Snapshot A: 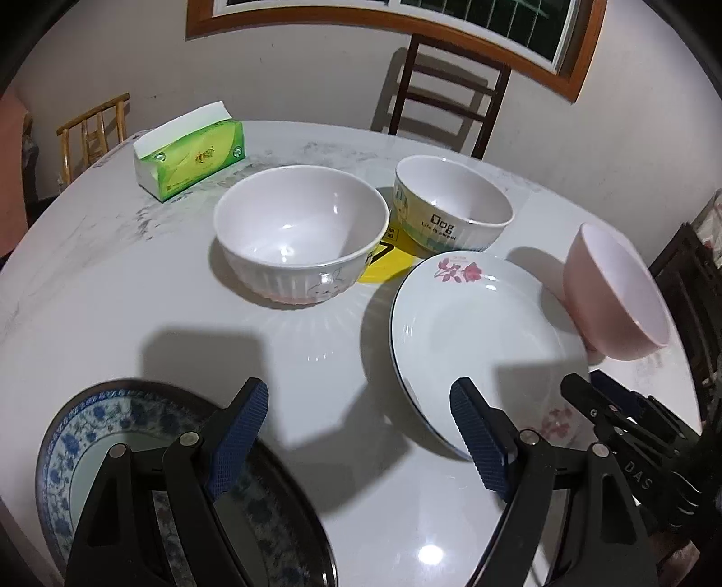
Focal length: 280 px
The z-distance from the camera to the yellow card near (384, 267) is twenty-three centimetres.
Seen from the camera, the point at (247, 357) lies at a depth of seventeen centimetres.
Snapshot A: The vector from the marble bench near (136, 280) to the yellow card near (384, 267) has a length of twenty-two centimetres.
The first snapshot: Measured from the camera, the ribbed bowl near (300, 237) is twenty-three centimetres away.
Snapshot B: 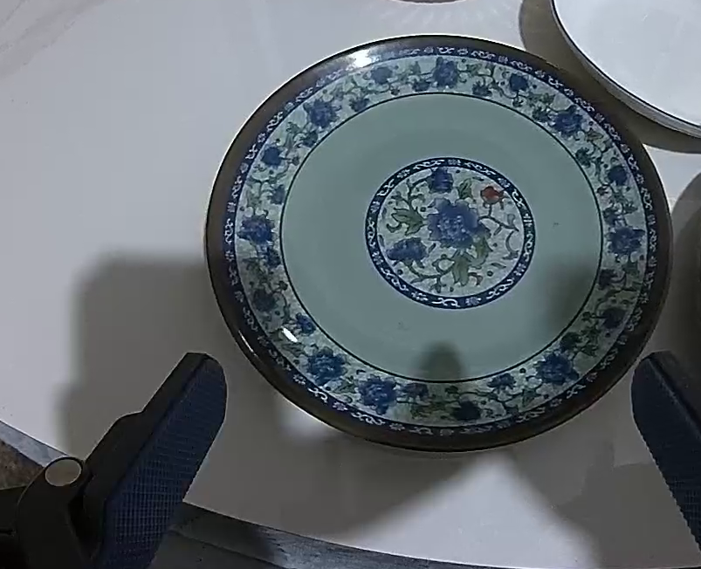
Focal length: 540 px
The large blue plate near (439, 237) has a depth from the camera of twenty-three centimetres.
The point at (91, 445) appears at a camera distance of twenty-one centimetres.
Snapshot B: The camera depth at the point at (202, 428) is ten centimetres.
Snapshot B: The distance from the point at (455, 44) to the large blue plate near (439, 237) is ten centimetres.
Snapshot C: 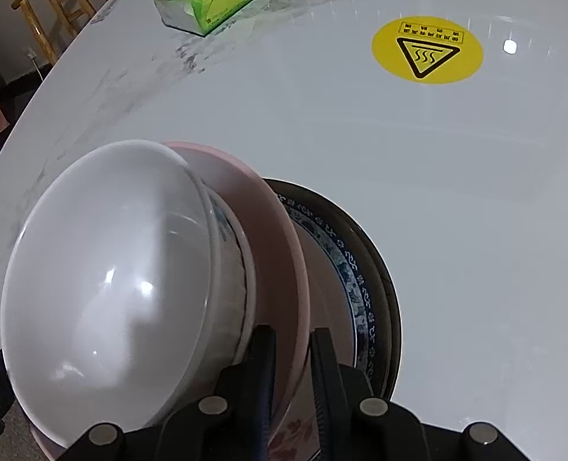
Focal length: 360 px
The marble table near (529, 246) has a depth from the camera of eighteen centimetres.
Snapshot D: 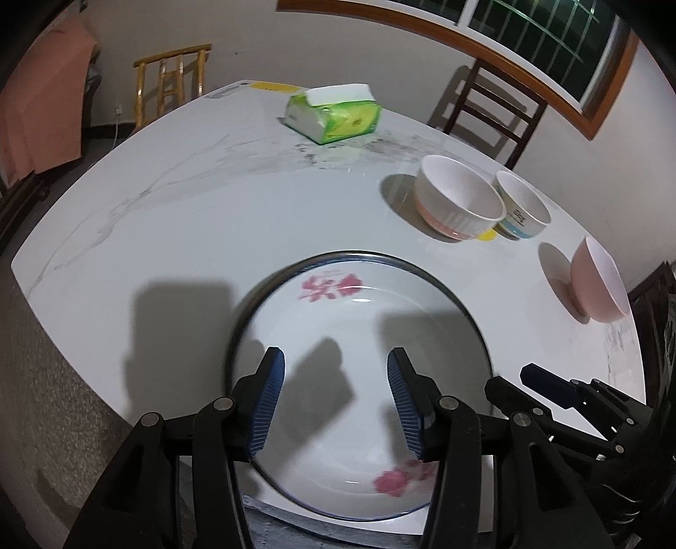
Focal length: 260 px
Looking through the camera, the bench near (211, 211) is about twenty-four centimetres away.
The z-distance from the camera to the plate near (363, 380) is seventeen centimetres.
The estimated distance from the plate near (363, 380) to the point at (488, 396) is nine centimetres.
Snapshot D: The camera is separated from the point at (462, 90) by seventy centimetres.
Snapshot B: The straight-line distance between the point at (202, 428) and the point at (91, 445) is fourteen centimetres.
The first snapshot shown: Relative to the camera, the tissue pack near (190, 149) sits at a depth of twenty-four centimetres.
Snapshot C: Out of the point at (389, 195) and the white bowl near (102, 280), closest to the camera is the white bowl near (102, 280).
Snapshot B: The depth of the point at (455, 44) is twenty-five centimetres.
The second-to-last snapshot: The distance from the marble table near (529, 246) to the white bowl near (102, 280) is twenty-four centimetres.
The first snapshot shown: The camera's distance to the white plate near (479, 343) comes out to twenty centimetres.
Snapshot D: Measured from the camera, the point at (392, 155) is thirty-seven centimetres away.
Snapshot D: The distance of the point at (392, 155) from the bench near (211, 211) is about twenty-nine centimetres.
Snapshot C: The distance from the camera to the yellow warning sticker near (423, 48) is twenty-six centimetres.
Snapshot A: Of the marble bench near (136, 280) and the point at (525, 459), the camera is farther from the marble bench near (136, 280).
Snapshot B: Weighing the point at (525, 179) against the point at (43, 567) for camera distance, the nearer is the point at (43, 567).
